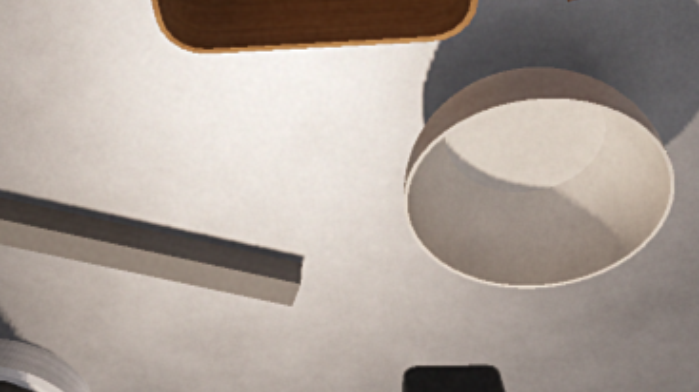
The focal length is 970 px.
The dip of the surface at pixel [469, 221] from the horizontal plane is 60°.
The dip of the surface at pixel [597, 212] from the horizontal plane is 61°.
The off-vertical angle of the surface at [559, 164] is 90°.
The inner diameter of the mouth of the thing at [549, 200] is 96 mm.
